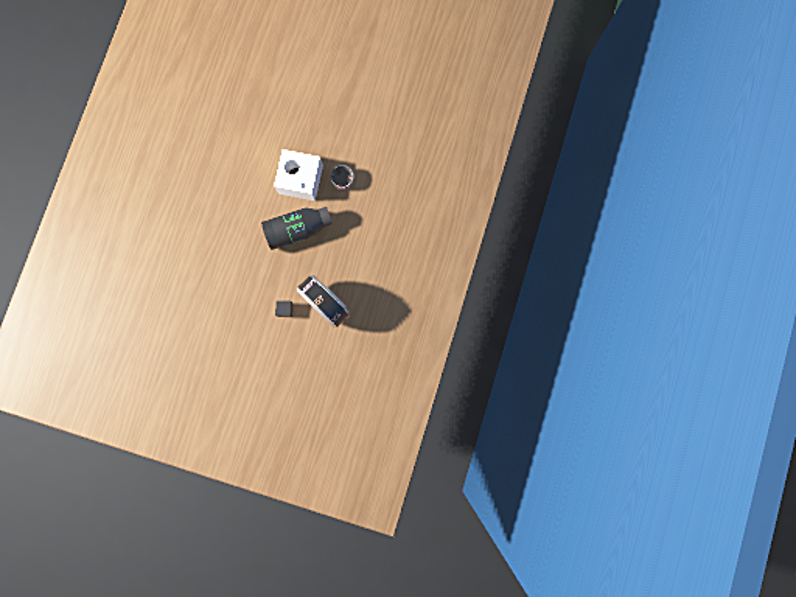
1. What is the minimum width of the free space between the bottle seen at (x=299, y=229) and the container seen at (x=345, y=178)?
1.4 inches.
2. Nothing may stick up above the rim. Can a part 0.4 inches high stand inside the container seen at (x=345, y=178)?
Yes.
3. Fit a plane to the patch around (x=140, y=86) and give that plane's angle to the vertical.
90 degrees.
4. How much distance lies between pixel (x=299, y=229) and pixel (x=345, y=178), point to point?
4.8 inches.
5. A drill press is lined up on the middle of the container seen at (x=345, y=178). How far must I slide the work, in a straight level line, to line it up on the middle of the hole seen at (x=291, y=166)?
3.0 inches.
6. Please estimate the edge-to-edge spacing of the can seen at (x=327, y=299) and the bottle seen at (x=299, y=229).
2.5 inches.
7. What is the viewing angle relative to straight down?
7 degrees.
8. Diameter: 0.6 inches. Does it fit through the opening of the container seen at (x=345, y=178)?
Yes.
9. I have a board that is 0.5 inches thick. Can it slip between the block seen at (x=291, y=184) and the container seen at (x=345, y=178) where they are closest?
Yes.
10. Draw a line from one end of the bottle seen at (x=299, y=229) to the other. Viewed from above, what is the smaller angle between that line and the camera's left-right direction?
19 degrees.
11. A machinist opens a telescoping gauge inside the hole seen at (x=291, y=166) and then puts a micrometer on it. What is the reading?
1.0 inches.
